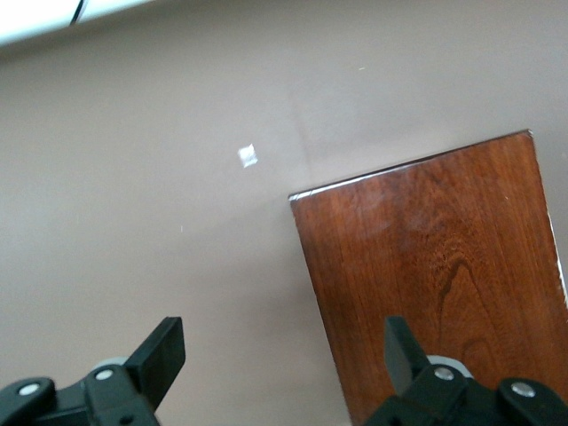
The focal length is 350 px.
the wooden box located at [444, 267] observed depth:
363 mm.
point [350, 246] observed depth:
365 mm.
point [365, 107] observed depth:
556 mm.
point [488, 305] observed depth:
365 mm.
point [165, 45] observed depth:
563 mm.
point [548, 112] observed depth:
542 mm.
